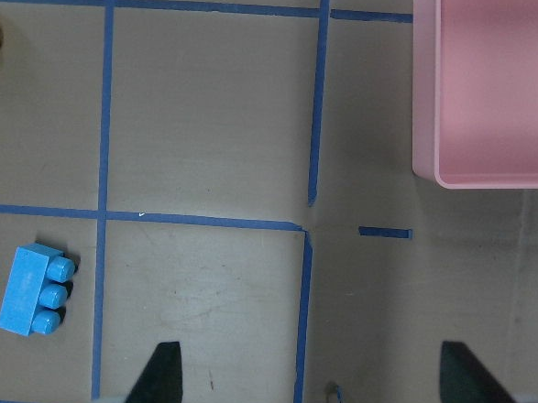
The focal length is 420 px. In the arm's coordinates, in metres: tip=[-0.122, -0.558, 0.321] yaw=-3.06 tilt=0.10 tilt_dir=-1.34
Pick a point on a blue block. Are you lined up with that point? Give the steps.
Blue block: pixel (35, 292)
Going straight down, the gripper lands at: (298, 241)
Offset right in the picture: about -0.291 m
Offset up in the picture: about -0.049 m
Picture right, in the arm's axes = (cos(yaw), sin(yaw)) = (cos(-3.06), sin(-3.06)) = (-0.997, -0.082)
Picture up, in the arm's axes = (-sin(yaw), cos(yaw)) = (0.082, -0.997)
Move = offset right * picture right + offset up * picture up = -0.291 * (-0.997, -0.082) + (-0.049) * (0.082, -0.997) = (0.286, 0.073) m
Target = tip + move = (-0.122, -0.558) + (0.286, 0.073) = (0.164, -0.485) m
Length of the move = sqrt(0.286^2 + 0.073^2) = 0.295 m
Lined up (within 0.02 m)? 0.295 >= 0.02, so no
